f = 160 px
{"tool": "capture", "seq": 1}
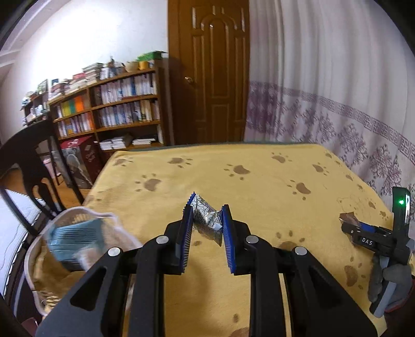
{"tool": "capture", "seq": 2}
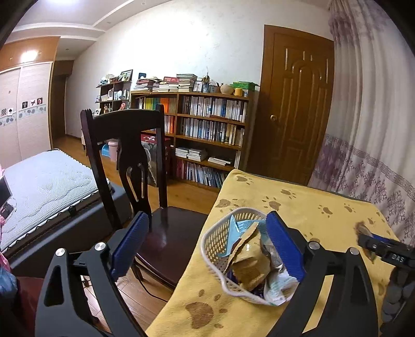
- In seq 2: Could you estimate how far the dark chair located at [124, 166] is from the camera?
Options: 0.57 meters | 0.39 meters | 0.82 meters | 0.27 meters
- 0.57 meters
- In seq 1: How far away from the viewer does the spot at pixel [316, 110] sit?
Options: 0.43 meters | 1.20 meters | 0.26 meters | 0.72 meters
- 0.72 meters
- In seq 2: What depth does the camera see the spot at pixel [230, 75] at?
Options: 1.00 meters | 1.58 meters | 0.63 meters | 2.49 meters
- 1.58 meters
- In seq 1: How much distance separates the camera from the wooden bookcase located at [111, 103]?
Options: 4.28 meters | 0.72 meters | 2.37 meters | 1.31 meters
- 1.31 meters
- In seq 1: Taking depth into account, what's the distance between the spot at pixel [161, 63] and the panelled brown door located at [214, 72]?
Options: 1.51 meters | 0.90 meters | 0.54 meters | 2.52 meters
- 0.54 meters
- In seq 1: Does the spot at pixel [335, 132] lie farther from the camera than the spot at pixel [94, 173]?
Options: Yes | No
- No
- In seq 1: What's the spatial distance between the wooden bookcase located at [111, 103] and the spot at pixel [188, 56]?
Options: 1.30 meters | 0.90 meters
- 0.90 meters
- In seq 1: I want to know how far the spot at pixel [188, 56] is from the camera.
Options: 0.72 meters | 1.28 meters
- 1.28 meters
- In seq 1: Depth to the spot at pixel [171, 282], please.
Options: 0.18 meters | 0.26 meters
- 0.18 meters
